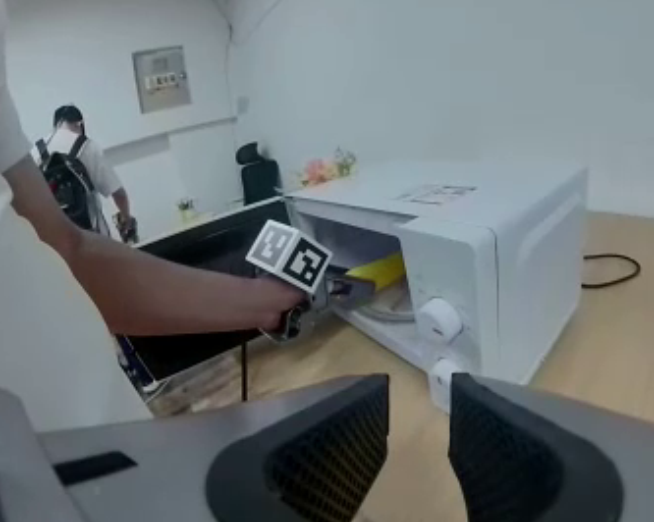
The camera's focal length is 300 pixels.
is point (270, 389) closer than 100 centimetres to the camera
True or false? true
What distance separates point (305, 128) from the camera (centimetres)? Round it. 196 centimetres
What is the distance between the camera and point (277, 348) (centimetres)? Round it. 58 centimetres
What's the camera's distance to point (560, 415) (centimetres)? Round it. 6 centimetres
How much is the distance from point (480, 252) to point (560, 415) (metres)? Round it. 0.15 metres
